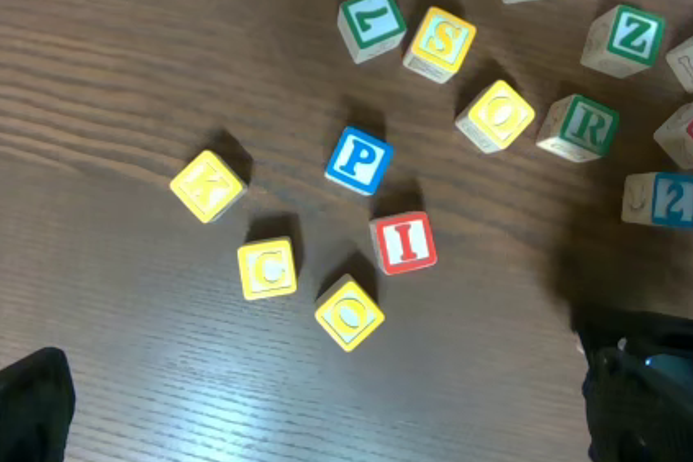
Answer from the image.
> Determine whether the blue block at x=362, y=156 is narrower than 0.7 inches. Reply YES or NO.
NO
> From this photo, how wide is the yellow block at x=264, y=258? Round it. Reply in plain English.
My estimate is 1 inch.
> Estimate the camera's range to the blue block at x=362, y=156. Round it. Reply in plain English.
The blue block at x=362, y=156 sits about 12 inches away.
